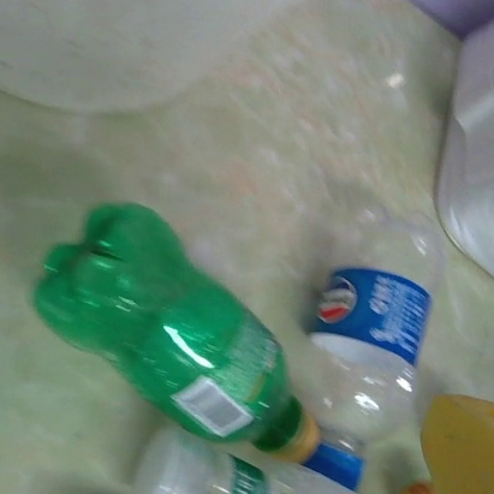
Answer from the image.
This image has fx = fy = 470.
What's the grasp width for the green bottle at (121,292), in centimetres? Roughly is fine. 6 centimetres.
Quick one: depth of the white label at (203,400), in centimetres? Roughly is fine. 19 centimetres.
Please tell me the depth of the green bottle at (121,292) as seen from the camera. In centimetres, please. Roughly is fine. 17 centimetres.
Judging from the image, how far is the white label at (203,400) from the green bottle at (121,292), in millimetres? 57 millimetres.
